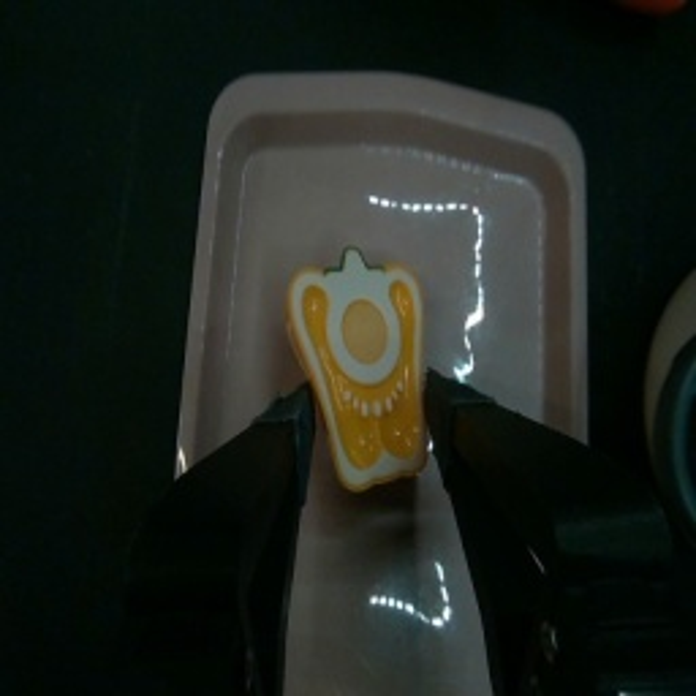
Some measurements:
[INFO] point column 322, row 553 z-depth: 16.2 centimeters.
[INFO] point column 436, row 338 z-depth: 17.2 centimeters.
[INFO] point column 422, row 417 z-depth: 14.2 centimeters.
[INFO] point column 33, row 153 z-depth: 17.6 centimeters.
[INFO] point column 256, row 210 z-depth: 17.6 centimeters.
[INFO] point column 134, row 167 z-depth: 17.7 centimeters.
